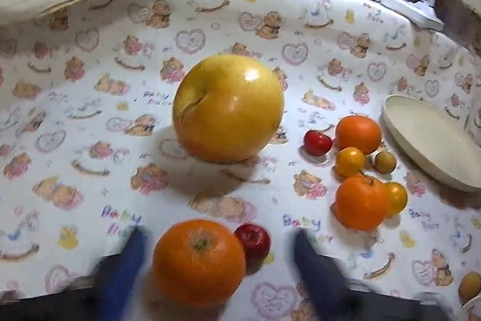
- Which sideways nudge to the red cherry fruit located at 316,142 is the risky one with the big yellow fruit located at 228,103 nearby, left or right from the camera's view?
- left
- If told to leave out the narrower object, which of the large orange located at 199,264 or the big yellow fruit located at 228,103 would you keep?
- the big yellow fruit
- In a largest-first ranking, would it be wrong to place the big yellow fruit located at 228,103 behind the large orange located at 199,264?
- yes
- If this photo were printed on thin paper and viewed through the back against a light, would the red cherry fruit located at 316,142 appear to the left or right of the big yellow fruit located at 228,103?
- left
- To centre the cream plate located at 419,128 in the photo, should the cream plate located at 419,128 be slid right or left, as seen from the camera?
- left
